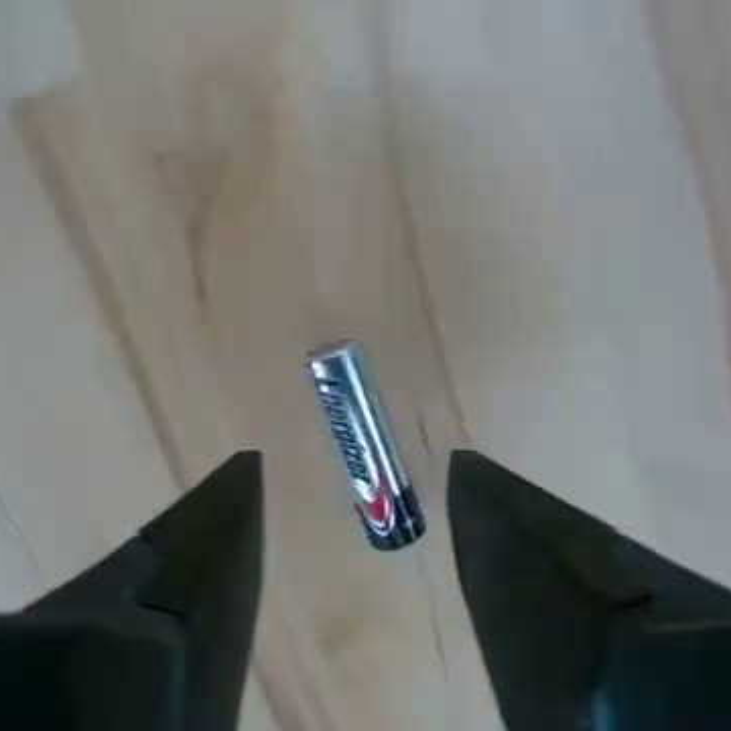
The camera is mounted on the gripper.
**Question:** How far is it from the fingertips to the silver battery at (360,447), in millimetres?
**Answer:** 46 mm from the fingertips.

